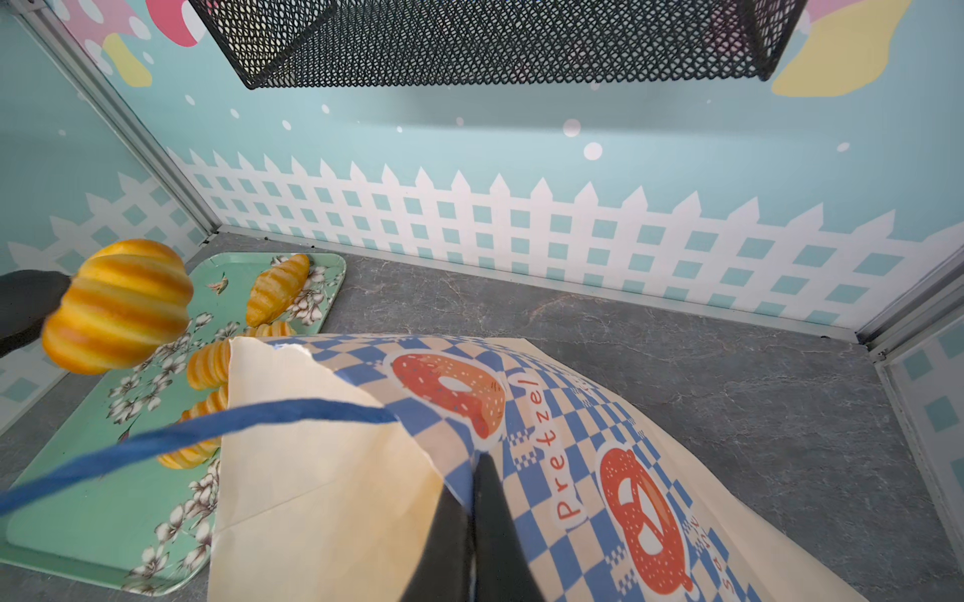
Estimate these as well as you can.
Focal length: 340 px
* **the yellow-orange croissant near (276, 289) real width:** 6.3 cm
